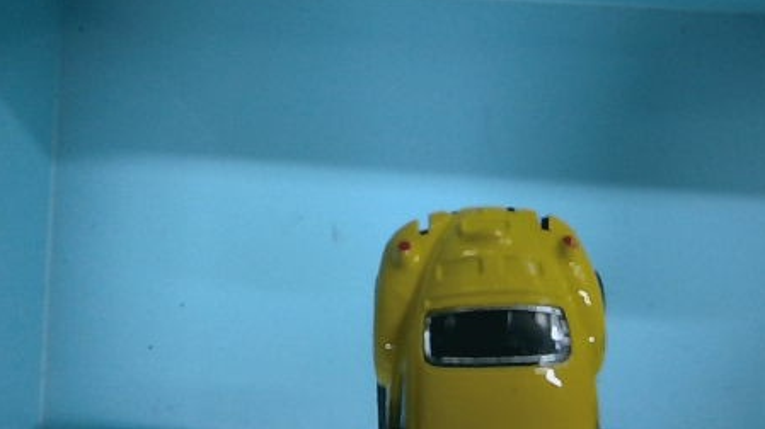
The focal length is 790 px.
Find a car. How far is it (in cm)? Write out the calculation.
Pixel: (491, 329)
Opposite edges: (381, 406), (597, 405)
Size in the image = √((597 - 381)² + (406 - 405)²) = 216 px
Physical size ≈ 4.2 cm
Depth = focal length · physical size / size in the image = 790 · 4.2 / 216 = 15.4 cm
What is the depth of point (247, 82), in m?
0.268
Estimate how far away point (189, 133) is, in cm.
27.1
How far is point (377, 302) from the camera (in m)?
0.158
